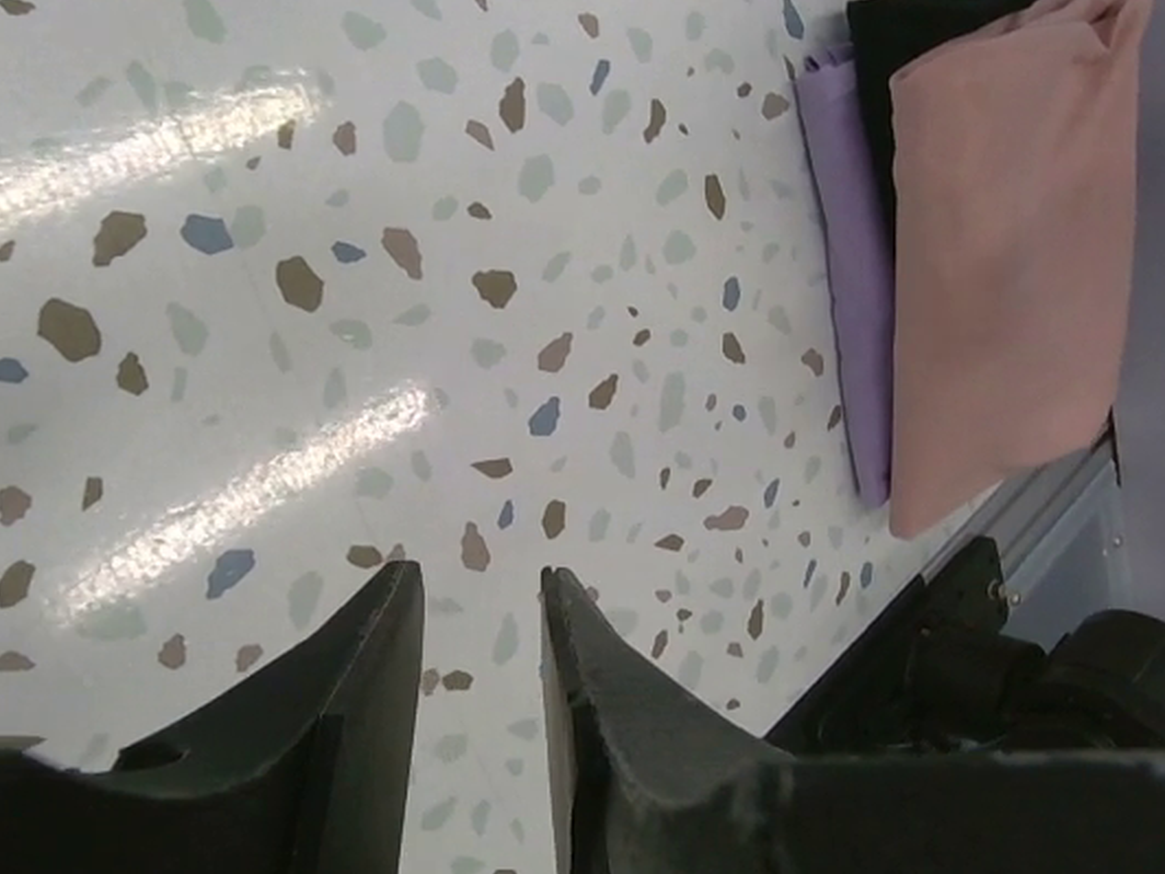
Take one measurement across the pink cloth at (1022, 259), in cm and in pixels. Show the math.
Physical size ≈ 23.6 cm
Endpoints: (1022, 12), (1022, 469)
Size in pixels = 469 − 12 = 457 px
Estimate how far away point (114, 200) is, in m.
0.247
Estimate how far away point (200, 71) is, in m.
0.257
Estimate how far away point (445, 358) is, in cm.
31.7
